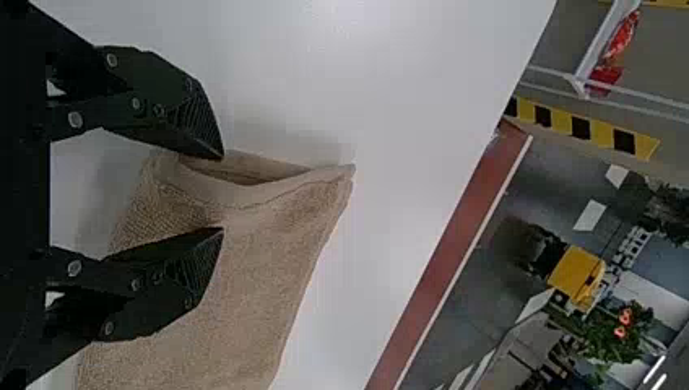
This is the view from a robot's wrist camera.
<question>How far off is pixel (603,333) from whoever took this picture? Measure in inches. Digits only.</question>
<answer>287.1</answer>
<question>Is the distance from the camera to pixel (111,233) smaller than the distance from the camera to pixel (395,182)? Write 1 for yes and 0 for no.</question>
<answer>1</answer>
<question>Using depth, how far is pixel (342,285) from pixel (603,333)? Measure in inches. Digits only.</question>
<answer>363.8</answer>
<question>What's the camera depth reading for pixel (342,285)? Measure in inches. Digits only.</question>
<answer>14.8</answer>
<question>Which is the more distant of pixel (394,95) and pixel (283,98)?</question>
<answer>pixel (394,95)</answer>
